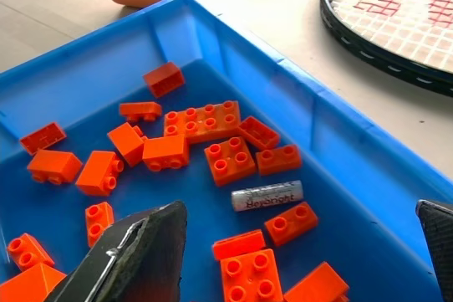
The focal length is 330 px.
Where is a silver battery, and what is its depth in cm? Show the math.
Position in the image: (281, 193)
Edge pixels: (231, 202), (301, 190)
Size in the image = √((301 - 231)² + (202 - 190)²) = 71 px
Real size ≈ 4.4 cm
Distance = focal length · real size / size in the image = 330 · 4.4 / 71 = 20.5 cm
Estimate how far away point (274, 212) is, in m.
0.206
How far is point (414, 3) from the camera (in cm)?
30.3
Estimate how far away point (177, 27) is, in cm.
27.3
